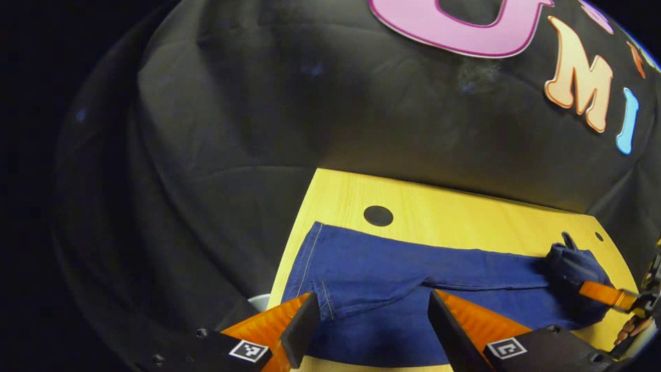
Are the camera and the spot at pixel <212, 112> more than 18 centimeters apart? Return a boolean.

True

Give the range difference of the spot at pixel <269, 134> relative to the spot at pixel <316, 70>. Measure in cm. Leave out the unit.

7.4

Judging from the image, how far is the spot at pixel <316, 70> from the spot at pixel <423, 99>? Measure in cm. Leave out the unit.

15.9

What's the 3D distance the spot at pixel <471, 74> to the spot at pixel <344, 89>? Measure in cm. Leave out the unit.

18.7

Tell me the distance from the viewpoint to the spot at pixel <344, 89>. Measure in cm. Leave out the unit.

28.8

